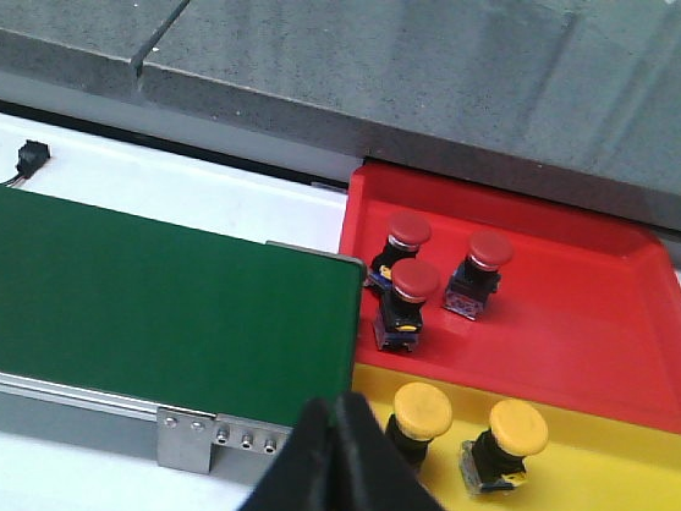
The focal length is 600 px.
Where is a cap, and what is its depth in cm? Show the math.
Location: (422, 406)
Opposite edges: (394, 410), (451, 410)
Span in pixels = 451 - 394 = 57 px
Physical span: about 3.6 cm
Depth = focal length * physical span / span in pixels = 600 * 3.6 / 57 = 37.9 cm
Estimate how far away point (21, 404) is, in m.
0.407
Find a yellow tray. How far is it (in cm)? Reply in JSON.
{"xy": [622, 501], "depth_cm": 43.8}
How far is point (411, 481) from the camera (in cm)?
8.4
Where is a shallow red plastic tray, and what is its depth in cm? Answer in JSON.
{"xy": [587, 329], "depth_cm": 55.5}
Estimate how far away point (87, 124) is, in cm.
61.3
